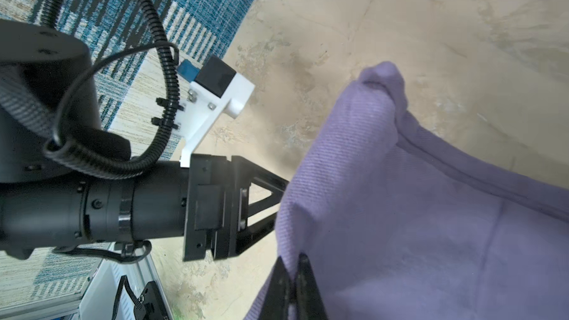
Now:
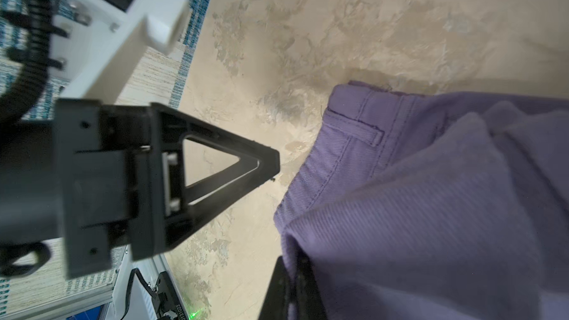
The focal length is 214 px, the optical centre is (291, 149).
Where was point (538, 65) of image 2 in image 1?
[497, 143]
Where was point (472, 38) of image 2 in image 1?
[454, 115]
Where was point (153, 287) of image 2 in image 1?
[138, 296]
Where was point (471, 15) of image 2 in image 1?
[454, 99]
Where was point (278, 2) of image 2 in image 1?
[303, 52]
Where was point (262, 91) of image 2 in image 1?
[280, 123]
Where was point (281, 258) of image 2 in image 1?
on the gripper
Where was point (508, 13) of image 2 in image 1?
[479, 104]
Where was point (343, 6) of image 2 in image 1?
[359, 69]
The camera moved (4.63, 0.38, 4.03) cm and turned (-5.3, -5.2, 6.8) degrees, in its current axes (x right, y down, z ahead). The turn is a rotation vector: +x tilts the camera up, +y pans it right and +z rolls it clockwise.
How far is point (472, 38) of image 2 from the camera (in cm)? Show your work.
In image 1: (454, 115)
Lens distortion: small, but non-square pixels can throw off triangulation
Depth by eye ≈ 15.5 cm
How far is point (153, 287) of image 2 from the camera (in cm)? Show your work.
In image 1: (138, 296)
Lens distortion: small, but non-square pixels can throw off triangulation
Depth by eye ≈ 44.3 cm
